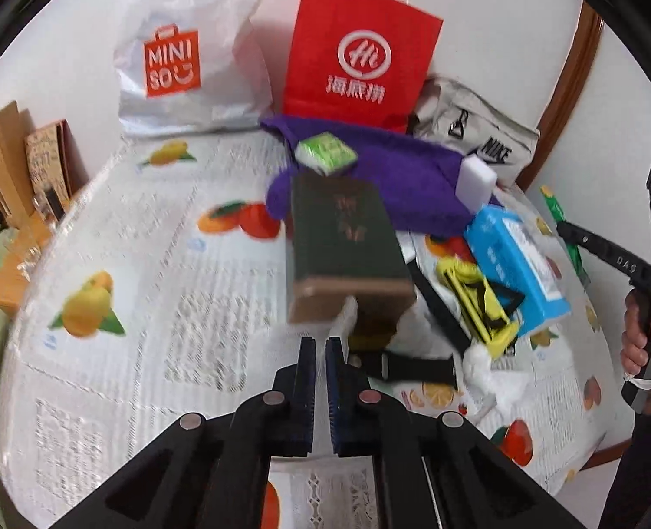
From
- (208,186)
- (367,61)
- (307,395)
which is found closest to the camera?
(307,395)

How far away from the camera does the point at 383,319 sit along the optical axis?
0.591ft

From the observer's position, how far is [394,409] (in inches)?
2.70

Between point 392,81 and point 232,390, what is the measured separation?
1.546ft

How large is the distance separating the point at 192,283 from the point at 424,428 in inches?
7.61

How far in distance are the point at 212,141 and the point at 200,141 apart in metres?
0.019

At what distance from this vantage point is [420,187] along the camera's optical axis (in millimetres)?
367

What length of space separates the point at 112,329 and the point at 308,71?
1.401 ft

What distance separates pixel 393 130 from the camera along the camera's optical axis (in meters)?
0.433

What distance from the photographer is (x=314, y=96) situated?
1.244ft

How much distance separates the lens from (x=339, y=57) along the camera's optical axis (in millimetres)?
324

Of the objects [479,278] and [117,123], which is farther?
[117,123]

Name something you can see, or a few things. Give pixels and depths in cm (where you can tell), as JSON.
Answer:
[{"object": "grey Nike pouch", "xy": [470, 131], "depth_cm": 42.0}, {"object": "fruit-printed white cloth", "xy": [149, 279], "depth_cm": 18.8}, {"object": "white Miniso plastic bag", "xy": [179, 62]}, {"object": "rumpled purple towel", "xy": [392, 179], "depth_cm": 36.0}, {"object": "white foam sponge block", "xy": [477, 179], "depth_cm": 31.0}, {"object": "small green cassette-shaped block", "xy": [327, 153], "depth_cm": 30.3}]

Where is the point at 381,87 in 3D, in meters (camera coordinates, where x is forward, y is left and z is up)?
(0.367, -0.094, 0.296)

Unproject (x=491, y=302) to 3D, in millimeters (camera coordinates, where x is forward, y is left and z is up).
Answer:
(217, -158, -34)

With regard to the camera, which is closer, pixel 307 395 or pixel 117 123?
pixel 307 395

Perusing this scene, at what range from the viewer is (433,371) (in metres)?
0.183

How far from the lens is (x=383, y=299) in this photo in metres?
0.164
